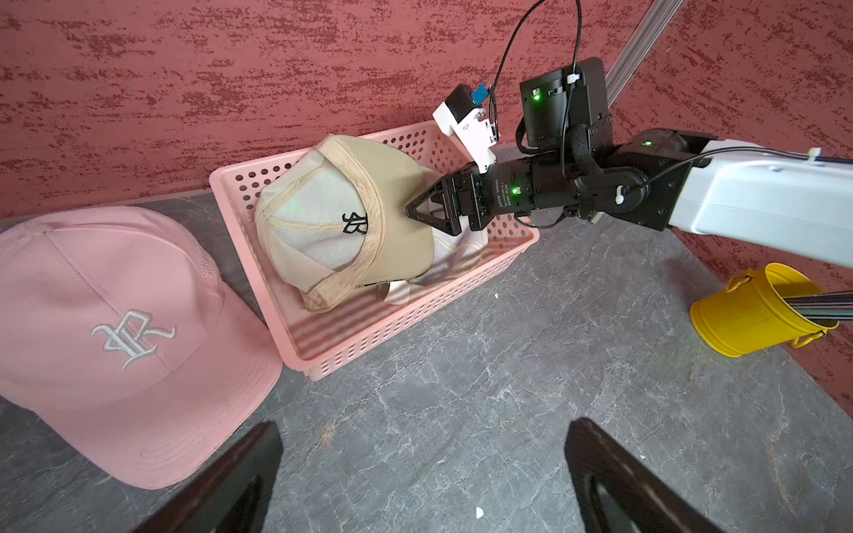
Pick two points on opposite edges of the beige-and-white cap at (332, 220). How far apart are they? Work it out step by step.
True size ~ 22.2 cm
Endpoints: (263, 247), (422, 187)
Size in the image = sqrt((422 - 263)**2 + (247 - 187)**2) = 170 px
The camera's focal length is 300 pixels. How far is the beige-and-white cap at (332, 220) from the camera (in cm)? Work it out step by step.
Distance from the camera = focal length * true size / size in the image = 300 * 22.2 / 170 = 39.2 cm
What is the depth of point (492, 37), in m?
0.474
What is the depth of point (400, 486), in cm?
29.7
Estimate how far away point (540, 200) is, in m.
0.318
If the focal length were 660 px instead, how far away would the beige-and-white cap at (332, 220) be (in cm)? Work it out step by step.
Distance from the camera = focal length * true size / size in the image = 660 * 22.2 / 170 = 86.2 cm
